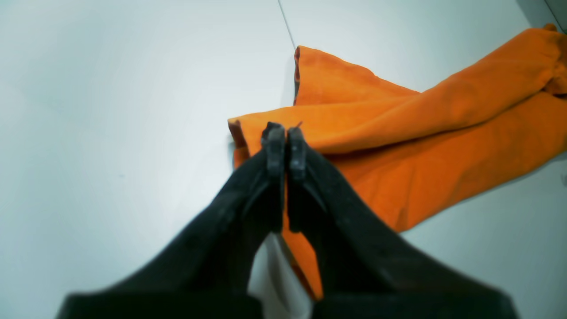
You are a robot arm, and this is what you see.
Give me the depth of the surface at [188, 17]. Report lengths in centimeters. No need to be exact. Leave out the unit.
21
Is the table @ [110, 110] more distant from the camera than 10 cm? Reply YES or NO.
YES
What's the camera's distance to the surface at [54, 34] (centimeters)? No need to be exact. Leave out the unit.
18
